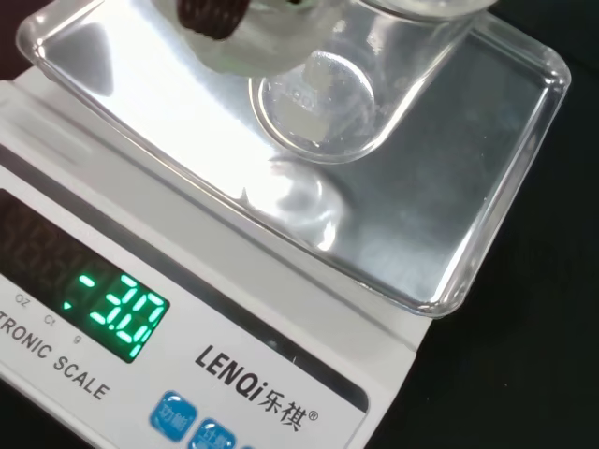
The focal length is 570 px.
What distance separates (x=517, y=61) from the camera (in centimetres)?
26.1

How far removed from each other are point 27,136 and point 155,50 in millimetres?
58

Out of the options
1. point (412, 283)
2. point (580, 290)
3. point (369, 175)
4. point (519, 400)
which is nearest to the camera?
point (412, 283)

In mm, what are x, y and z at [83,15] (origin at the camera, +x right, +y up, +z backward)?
(-84, 81, -222)

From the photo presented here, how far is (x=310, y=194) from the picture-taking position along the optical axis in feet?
0.68

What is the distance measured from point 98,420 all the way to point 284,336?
0.228 feet

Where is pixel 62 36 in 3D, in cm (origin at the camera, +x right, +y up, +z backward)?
(-8.9, 7.0, -21.4)

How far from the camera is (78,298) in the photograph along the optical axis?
8.05 inches

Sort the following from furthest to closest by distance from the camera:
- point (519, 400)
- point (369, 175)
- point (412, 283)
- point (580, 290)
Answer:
point (580, 290), point (519, 400), point (369, 175), point (412, 283)

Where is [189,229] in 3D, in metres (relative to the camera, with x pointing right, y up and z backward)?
(-0.041, -0.002, -0.208)

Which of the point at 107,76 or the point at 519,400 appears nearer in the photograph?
the point at 107,76

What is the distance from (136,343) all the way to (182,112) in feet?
0.28

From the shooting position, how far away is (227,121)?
0.706ft

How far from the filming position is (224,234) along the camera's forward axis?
210mm

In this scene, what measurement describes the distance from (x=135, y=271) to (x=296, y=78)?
9.9 centimetres

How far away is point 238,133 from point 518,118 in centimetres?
12.1

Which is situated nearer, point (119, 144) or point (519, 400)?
point (119, 144)

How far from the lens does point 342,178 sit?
0.703ft

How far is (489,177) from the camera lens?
227 millimetres

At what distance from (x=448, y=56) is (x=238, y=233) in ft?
0.41

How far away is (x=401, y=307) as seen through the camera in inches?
7.41

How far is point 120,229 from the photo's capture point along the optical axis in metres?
0.21

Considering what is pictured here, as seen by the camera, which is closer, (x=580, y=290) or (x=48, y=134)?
(x=48, y=134)
